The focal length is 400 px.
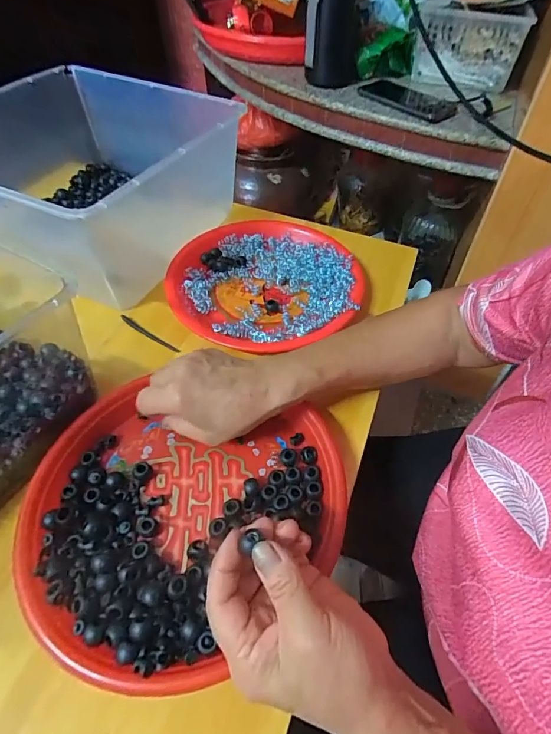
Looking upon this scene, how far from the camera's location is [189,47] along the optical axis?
1086mm

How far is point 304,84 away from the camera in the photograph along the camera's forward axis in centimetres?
72.8

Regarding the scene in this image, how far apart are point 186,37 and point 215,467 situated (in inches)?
46.70

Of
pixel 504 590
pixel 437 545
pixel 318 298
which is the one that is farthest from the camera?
pixel 318 298

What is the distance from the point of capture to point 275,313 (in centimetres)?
47.6

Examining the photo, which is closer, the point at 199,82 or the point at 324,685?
the point at 324,685

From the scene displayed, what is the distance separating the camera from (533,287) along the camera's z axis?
263mm

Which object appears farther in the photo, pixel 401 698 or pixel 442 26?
pixel 442 26

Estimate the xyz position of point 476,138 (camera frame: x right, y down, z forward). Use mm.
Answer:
(323, -366, 595)

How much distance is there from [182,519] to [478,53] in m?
0.902

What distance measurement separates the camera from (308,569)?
0.275m

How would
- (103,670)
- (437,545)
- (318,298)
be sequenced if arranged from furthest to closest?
(318,298), (437,545), (103,670)

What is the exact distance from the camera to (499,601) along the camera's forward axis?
0.657 ft

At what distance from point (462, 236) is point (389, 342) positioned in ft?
2.788

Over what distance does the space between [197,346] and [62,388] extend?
0.137 m

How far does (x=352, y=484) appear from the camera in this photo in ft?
1.185

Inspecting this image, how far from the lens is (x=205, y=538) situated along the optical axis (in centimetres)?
32.9

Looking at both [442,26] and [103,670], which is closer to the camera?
[103,670]

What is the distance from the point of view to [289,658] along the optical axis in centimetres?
21.5

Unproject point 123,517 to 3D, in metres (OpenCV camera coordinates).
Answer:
(-0.115, 0.115, 0.334)

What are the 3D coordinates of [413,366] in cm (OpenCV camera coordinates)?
(12.7, -0.2, 35.6)

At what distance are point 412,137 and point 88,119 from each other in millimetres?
507

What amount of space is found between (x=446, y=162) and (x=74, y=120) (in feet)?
1.959
